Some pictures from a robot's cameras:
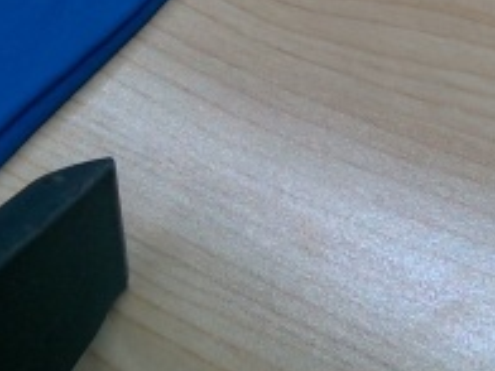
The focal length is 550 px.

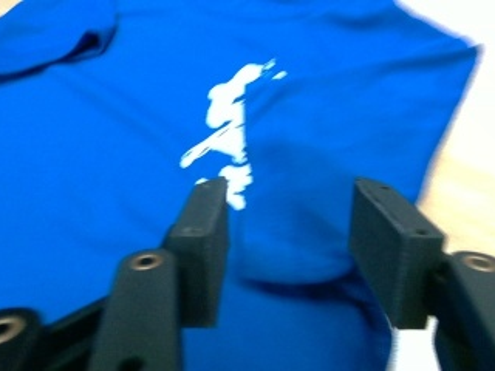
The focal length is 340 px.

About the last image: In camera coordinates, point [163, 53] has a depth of 21 centimeters.
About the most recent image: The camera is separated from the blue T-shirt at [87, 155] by 18 centimeters.
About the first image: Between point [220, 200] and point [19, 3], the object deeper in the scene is point [19, 3].
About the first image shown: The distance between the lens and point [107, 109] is 12 centimeters.
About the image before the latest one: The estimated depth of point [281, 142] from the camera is 11 centimeters.
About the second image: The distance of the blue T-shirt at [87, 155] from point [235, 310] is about 11 centimeters.
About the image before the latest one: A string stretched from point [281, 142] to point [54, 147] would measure 5 centimeters.
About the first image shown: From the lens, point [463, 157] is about 10 centimeters away.
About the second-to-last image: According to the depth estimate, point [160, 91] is 12 centimeters from the camera.
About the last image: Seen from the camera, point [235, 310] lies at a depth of 12 centimeters.
